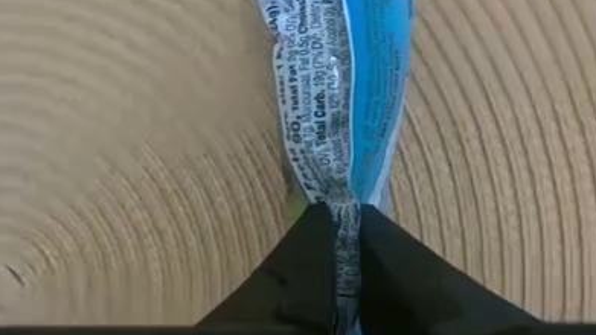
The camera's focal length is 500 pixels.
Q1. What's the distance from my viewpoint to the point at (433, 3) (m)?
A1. Close to 0.121 metres.

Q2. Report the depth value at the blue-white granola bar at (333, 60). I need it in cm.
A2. Its depth is about 10.3 centimetres.

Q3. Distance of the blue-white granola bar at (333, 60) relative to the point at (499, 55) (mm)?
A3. Roughly 48 millimetres.

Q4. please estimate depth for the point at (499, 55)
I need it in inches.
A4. It's roughly 4.9 inches from the lens.

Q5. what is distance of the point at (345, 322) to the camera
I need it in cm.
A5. Close to 10.0 centimetres.

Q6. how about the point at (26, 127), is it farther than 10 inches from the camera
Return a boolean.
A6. false

